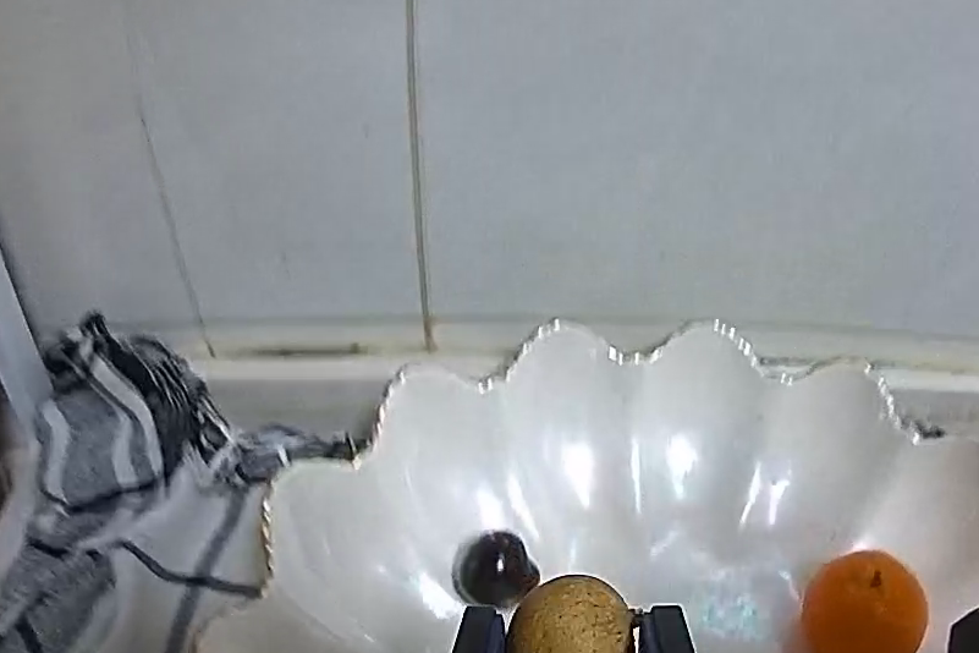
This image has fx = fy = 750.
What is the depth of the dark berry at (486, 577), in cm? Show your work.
Physical size ≈ 2.9 cm
Edge pixels: (464, 600), (522, 542)
Size in the image = √((522 - 464)² + (600 - 542)²) = 82 px
Depth = focal length · physical size / size in the image = 750 · 2.9 / 82 = 26.5 cm
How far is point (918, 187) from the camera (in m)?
0.275
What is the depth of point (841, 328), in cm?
32.4
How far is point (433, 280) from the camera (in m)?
0.302
